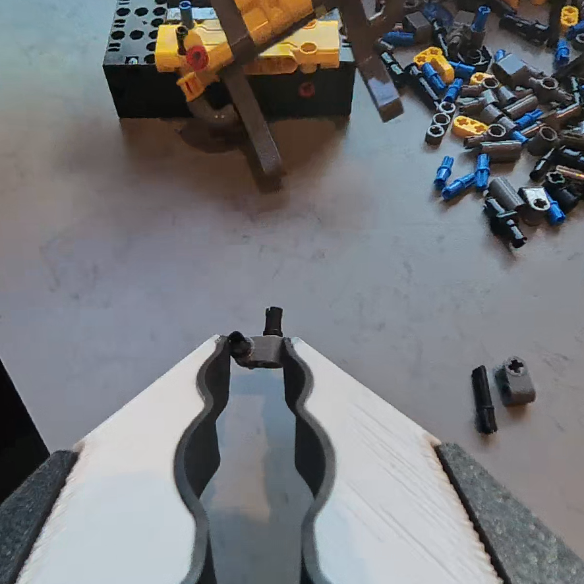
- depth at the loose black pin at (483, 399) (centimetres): 17.3
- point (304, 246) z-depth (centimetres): 21.6
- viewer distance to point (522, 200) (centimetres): 22.2
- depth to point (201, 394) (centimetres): 10.8
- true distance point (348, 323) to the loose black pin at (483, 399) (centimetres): 5.3
